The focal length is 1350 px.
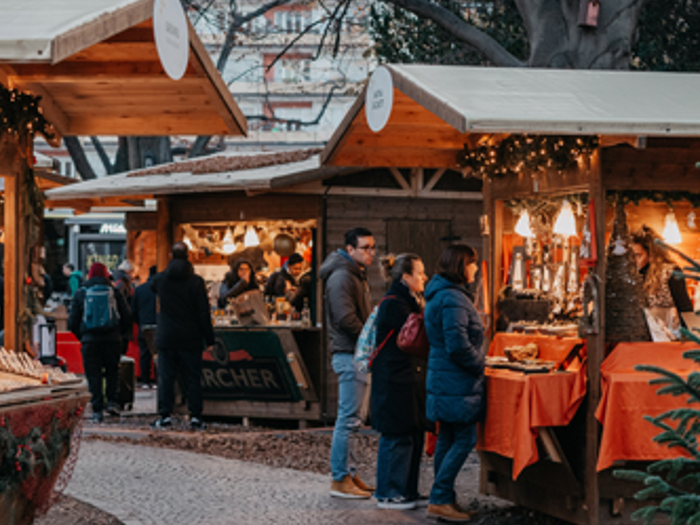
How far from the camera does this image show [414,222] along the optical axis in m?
16.6

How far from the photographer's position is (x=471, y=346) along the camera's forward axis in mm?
9319

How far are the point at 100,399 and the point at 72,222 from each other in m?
15.4

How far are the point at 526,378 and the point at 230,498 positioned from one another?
2.87 metres

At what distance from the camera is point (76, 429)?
8350 millimetres

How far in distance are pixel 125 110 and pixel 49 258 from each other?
878 inches

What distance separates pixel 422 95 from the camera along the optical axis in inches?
356

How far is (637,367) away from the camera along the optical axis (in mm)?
5841

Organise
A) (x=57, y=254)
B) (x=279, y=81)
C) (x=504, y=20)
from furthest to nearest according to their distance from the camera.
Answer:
(x=279, y=81) → (x=57, y=254) → (x=504, y=20)

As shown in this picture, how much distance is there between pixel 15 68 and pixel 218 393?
31.0ft

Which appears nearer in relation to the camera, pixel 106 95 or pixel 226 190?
pixel 106 95

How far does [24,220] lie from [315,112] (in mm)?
49631

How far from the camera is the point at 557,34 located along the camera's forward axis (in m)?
16.0

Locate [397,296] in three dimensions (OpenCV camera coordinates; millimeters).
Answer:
(353, 252, 10111)

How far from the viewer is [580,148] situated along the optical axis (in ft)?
30.2

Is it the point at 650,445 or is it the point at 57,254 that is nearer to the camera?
the point at 650,445

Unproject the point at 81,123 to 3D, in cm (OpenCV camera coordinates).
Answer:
(-195, -101, 978)

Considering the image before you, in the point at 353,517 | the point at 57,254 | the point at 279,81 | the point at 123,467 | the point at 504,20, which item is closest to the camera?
the point at 353,517

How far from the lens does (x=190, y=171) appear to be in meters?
17.8

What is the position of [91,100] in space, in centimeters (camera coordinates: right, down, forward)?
(-177, -112, 925)

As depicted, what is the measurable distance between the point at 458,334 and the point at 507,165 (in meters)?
1.70

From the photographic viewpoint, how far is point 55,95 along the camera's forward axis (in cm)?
918

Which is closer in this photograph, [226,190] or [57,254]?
[226,190]
